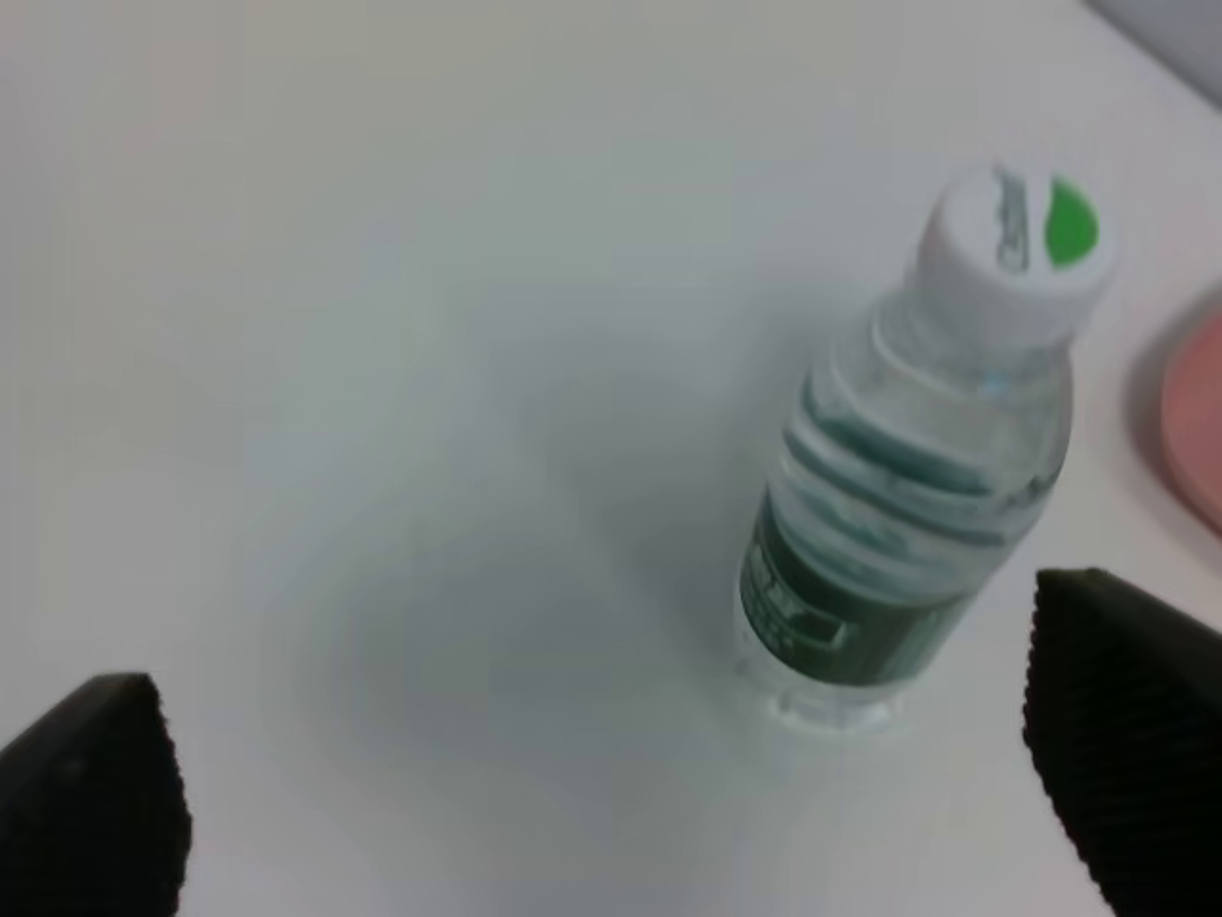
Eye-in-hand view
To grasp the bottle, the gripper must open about 0.056 meters.
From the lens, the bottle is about 0.240 meters away.
